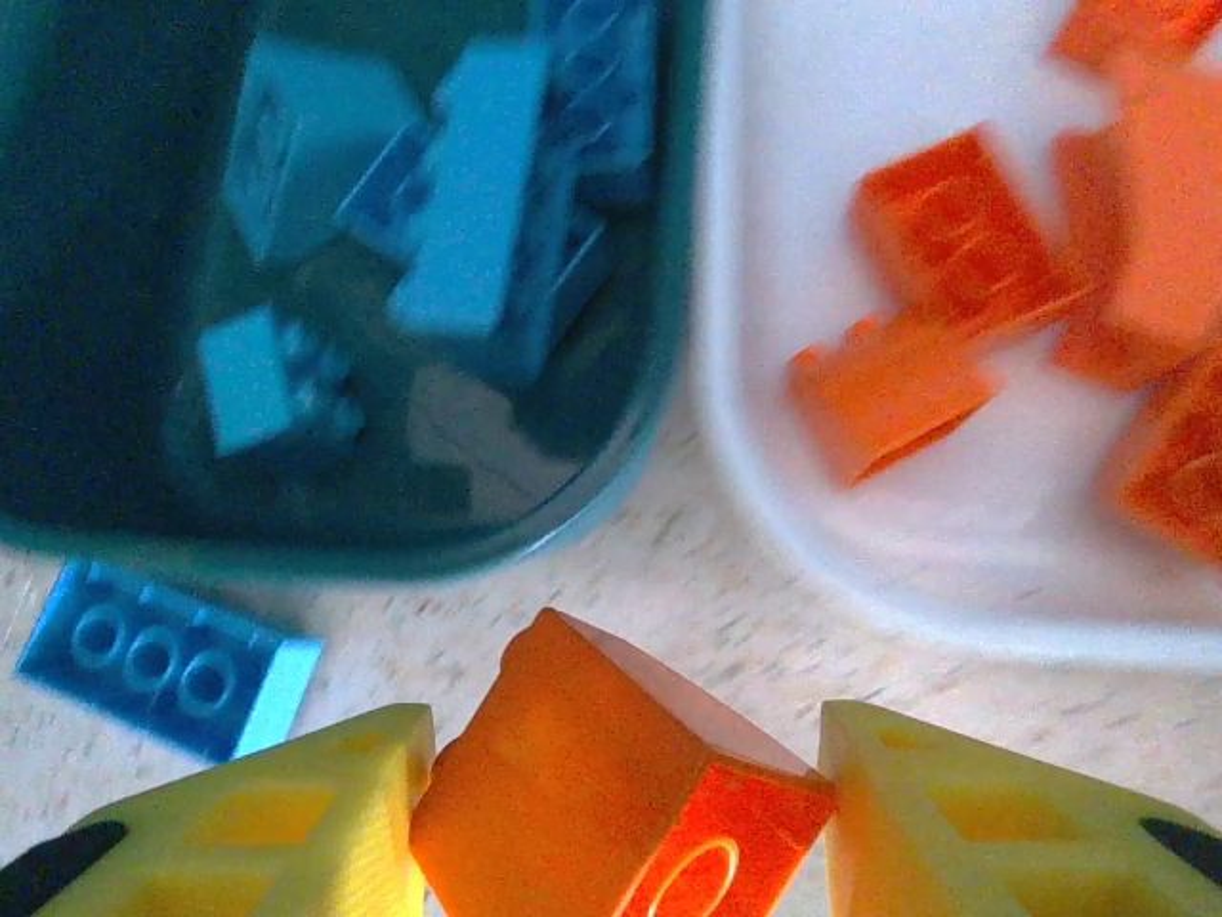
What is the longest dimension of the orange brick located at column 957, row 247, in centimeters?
4.8 cm
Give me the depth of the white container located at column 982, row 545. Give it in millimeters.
173 mm
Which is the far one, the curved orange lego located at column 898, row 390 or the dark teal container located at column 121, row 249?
the dark teal container
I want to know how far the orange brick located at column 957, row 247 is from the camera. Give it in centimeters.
17.0 cm
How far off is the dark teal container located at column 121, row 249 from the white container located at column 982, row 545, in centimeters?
23.1 cm
